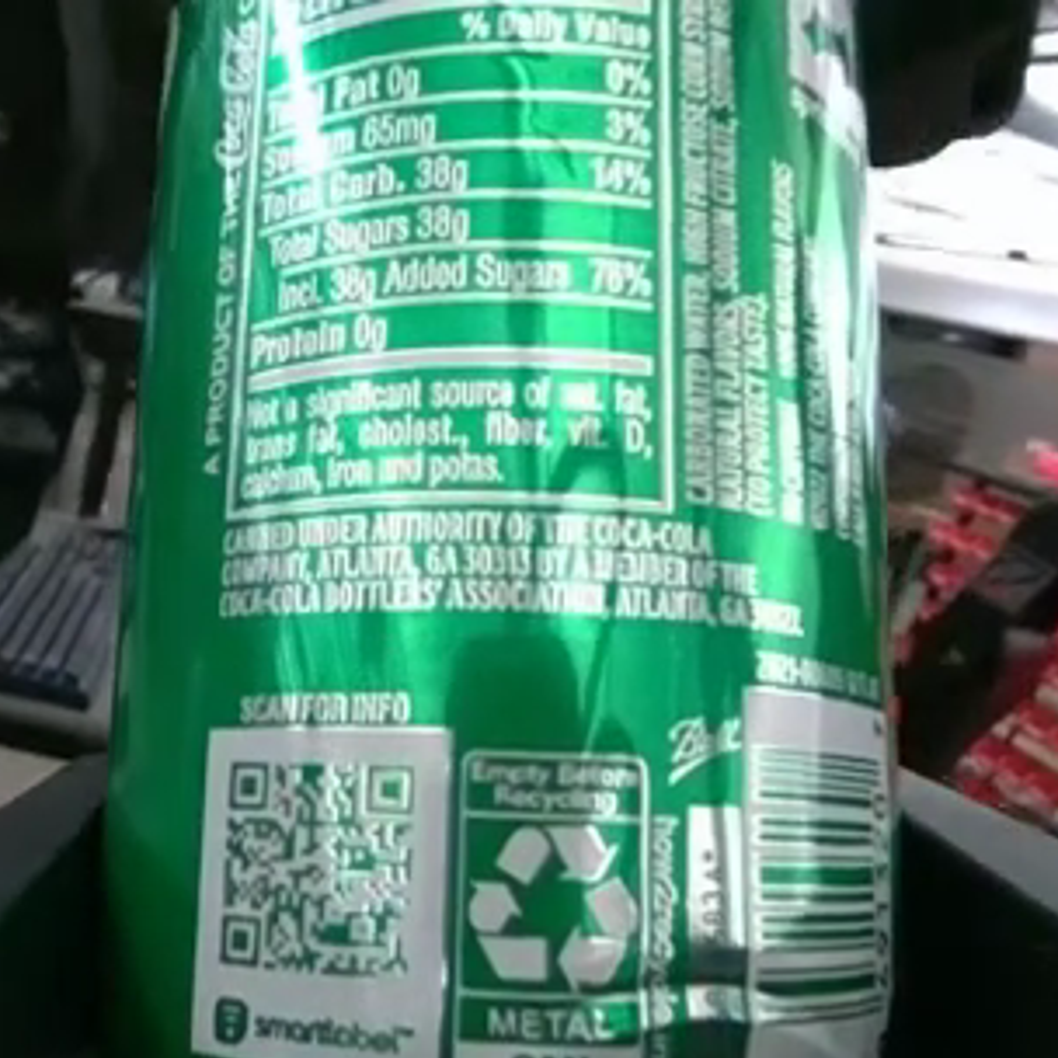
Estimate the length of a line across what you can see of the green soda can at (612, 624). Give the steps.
True size ≈ 5.9 cm
Endpoints: (127, 624), (882, 624)
Apparent size = 882 - 127 = 755 px
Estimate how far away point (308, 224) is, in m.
0.08
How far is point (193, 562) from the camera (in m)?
0.09
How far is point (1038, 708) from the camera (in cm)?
357.7
